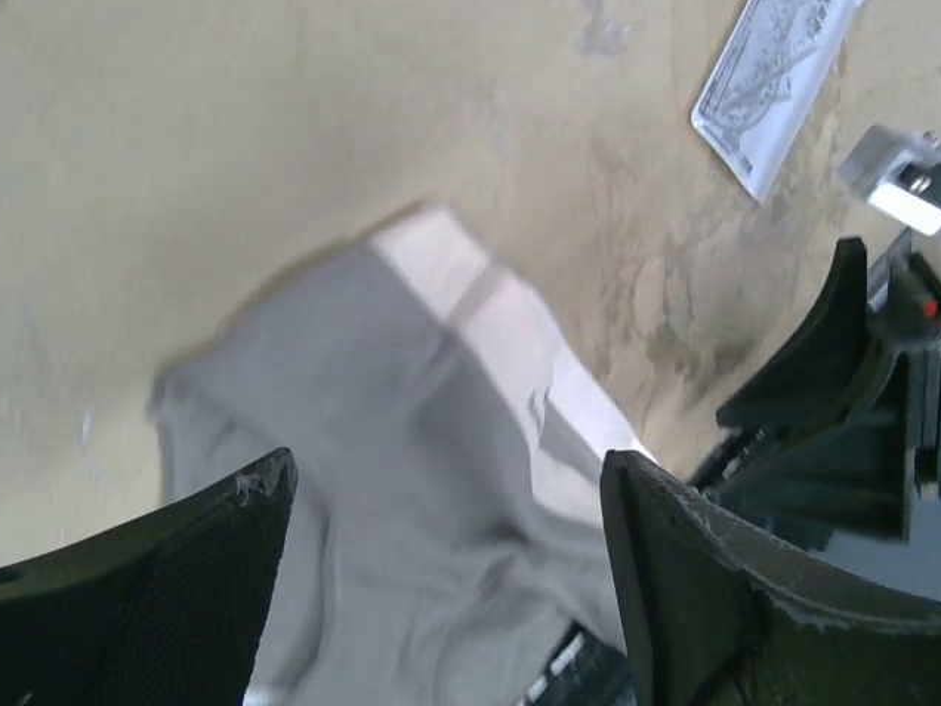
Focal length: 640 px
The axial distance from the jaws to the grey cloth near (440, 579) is 5 centimeters.
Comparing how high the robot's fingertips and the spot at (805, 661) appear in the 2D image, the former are higher.
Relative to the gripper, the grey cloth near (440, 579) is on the left.
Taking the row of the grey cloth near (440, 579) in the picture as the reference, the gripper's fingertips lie above it.
